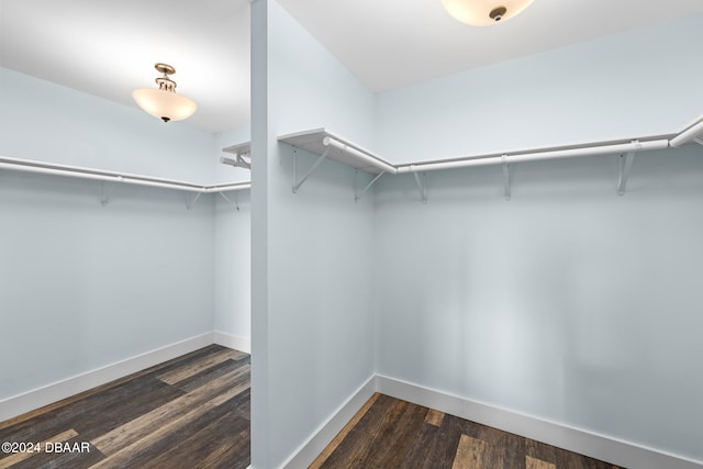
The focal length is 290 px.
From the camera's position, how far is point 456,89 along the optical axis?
209 cm

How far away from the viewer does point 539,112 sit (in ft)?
6.06

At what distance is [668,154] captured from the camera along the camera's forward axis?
153cm

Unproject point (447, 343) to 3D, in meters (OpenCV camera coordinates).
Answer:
(0.70, 0.79, 2.10)

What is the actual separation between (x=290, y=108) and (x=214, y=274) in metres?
2.56

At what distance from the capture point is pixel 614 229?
5.43 ft

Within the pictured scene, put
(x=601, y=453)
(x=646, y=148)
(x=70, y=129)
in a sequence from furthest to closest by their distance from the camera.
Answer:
1. (x=70, y=129)
2. (x=601, y=453)
3. (x=646, y=148)

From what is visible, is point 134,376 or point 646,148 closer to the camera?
point 646,148

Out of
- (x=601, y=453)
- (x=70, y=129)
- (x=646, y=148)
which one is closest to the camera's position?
(x=646, y=148)

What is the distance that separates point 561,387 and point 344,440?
54.1 inches

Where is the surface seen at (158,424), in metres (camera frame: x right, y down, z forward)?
(-1.31, 1.30, 1.98)

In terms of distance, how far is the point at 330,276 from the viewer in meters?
1.86

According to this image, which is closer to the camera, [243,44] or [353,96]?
[243,44]

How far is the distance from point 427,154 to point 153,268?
279 centimetres

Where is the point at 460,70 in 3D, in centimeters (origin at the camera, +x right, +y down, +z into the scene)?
(78, -116, 207)

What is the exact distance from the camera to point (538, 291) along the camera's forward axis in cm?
183

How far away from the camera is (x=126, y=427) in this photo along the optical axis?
1.95 m

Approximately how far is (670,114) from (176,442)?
135 inches

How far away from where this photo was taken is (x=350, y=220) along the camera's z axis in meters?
2.09

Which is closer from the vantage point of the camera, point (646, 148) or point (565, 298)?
point (646, 148)

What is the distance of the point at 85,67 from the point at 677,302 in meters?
3.91

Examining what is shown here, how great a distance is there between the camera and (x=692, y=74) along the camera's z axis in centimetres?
151

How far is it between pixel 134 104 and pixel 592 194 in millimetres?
3685
